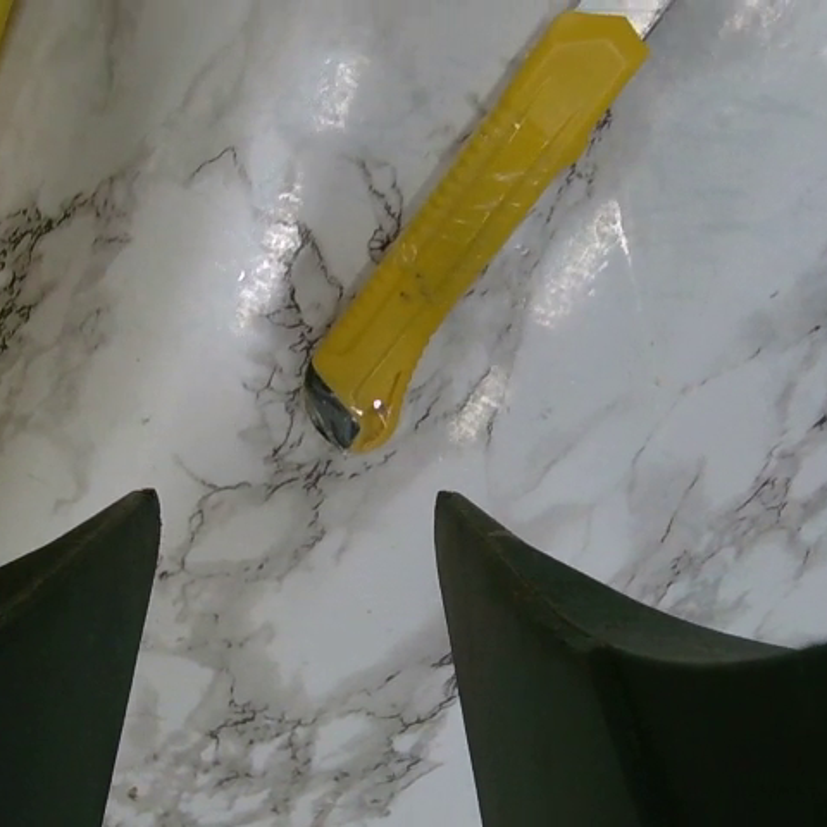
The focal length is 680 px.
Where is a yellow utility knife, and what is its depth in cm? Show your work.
Pixel: (538, 128)
Edge pixels: (440, 182), (513, 232)
Apparent size = √((513 - 440)² + (232 - 182)²) = 88 px
Physical size ≈ 2.2 cm
Depth = focal length × physical size / apparent size = 680 × 2.2 / 88 = 17.0 cm
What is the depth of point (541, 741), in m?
0.077
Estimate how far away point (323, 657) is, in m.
0.265
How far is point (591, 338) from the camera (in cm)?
19.1
